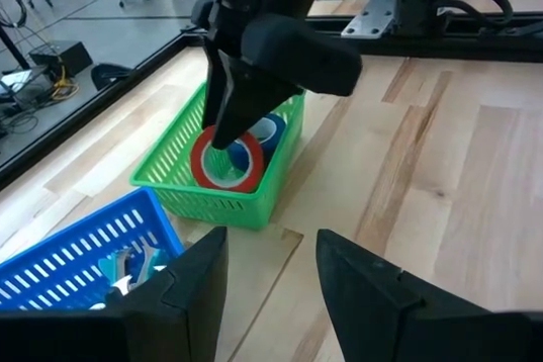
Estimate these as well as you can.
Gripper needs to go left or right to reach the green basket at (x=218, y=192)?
left

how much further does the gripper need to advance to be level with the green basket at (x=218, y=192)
~12.5 centimeters

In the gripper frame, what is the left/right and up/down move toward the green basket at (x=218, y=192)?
left 2.8 centimeters and down 3.1 centimeters

